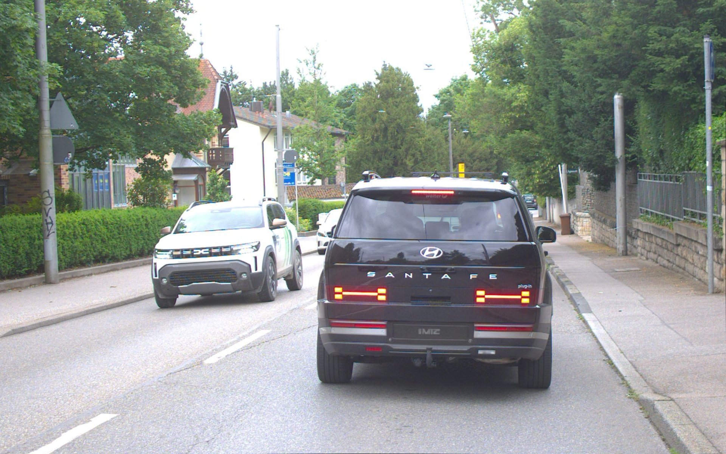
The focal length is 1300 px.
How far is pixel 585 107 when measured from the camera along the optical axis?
3269 cm

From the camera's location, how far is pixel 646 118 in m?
31.2

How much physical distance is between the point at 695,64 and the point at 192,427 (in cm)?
1310

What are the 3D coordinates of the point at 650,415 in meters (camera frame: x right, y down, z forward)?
(2.11, 1.40, 9.44)

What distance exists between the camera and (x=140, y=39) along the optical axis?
120 feet

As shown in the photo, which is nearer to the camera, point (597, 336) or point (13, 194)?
point (597, 336)

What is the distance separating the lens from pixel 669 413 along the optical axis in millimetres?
8830

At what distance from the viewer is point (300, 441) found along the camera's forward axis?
838cm

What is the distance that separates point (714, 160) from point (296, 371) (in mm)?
10121

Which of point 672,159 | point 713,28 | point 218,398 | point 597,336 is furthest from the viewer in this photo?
point 672,159

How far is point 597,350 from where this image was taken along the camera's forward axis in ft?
44.8

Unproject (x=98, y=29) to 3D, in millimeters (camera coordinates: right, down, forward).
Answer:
(-7083, -5171, 34951)

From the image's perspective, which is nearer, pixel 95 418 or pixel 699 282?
pixel 95 418

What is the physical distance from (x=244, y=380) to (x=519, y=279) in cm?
288

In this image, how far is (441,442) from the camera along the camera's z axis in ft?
27.4

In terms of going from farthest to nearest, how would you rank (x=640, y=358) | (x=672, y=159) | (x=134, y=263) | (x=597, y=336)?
(x=134, y=263) → (x=672, y=159) → (x=597, y=336) → (x=640, y=358)

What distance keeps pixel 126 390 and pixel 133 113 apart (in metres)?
27.3

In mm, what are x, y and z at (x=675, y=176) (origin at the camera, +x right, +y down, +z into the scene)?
(6522, -939, 26807)

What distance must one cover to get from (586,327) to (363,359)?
703 centimetres

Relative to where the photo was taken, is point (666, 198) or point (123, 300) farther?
point (666, 198)

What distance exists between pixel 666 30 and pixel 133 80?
19578 mm

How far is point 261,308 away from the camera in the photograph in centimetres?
1906

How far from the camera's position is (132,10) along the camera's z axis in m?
41.3
